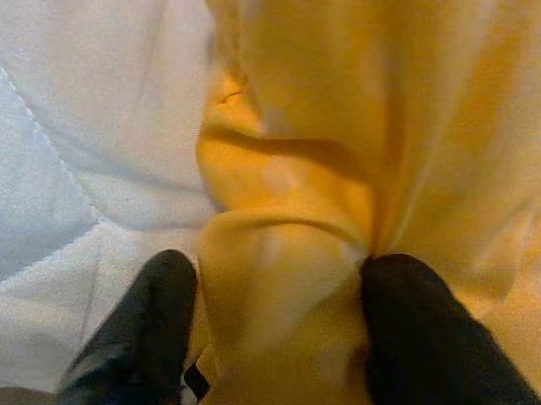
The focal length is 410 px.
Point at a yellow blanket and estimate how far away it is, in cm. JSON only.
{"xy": [374, 127], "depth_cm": 8.2}
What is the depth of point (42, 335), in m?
0.118
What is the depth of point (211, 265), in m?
0.100
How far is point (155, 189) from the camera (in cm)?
10.6
